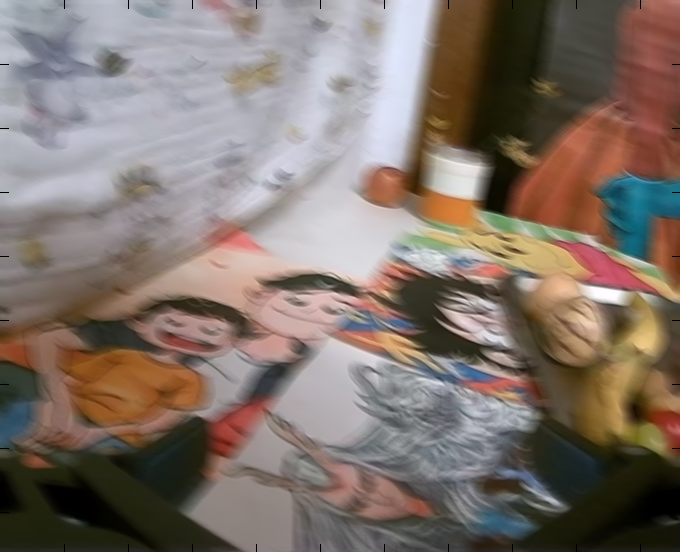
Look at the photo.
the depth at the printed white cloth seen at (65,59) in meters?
approx. 0.197 m
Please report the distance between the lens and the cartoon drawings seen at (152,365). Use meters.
approx. 0.252 m
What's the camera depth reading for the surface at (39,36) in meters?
approx. 0.177 m
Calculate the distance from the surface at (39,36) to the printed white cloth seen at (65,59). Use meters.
approx. 0.021 m
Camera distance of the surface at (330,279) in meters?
approx. 0.419 m
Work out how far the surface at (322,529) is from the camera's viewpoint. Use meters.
approx. 0.167 m
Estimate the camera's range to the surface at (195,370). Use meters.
approx. 0.259 m
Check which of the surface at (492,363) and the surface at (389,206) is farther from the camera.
the surface at (389,206)
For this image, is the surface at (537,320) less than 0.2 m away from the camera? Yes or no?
no
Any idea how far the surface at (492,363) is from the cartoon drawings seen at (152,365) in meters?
approx. 0.217 m
